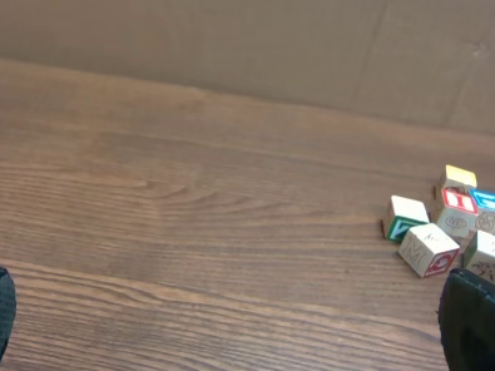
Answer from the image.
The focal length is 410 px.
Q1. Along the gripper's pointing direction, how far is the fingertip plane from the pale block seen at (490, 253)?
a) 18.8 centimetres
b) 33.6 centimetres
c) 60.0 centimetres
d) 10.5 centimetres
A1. a) 18.8 centimetres

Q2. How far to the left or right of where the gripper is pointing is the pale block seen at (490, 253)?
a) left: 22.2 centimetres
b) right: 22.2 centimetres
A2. b) right: 22.2 centimetres

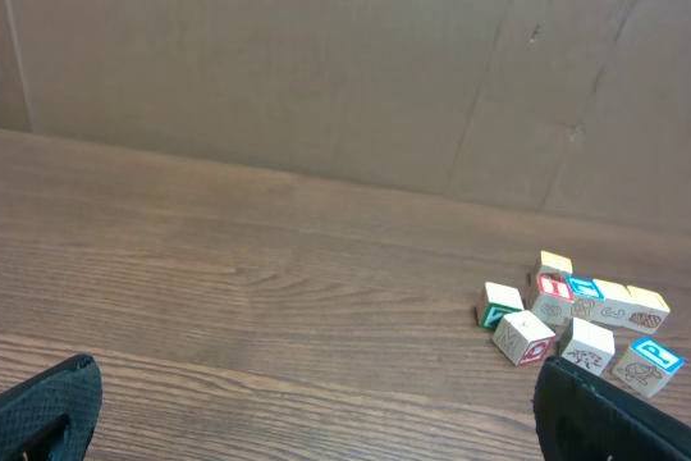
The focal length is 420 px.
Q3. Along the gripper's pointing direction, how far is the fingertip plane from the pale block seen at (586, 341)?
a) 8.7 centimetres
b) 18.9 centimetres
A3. b) 18.9 centimetres

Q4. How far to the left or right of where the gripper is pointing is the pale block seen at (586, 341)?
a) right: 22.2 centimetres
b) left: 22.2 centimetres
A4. a) right: 22.2 centimetres

